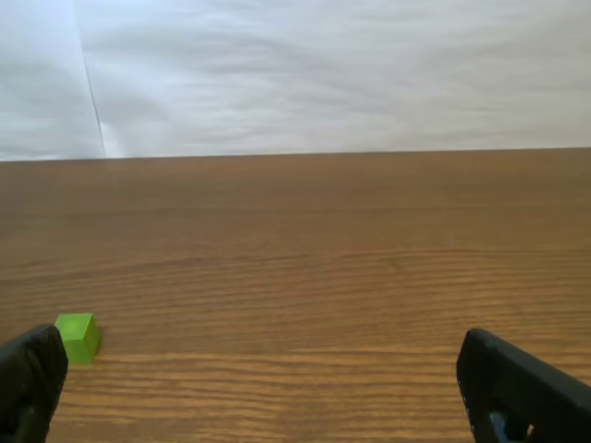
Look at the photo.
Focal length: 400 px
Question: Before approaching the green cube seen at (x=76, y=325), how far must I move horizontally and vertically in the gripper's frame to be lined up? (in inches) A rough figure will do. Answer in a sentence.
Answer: Go 6 in to the left and 5 in down.

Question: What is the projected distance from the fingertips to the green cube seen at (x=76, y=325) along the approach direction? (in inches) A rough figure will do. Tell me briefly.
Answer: Approx. 6 in.

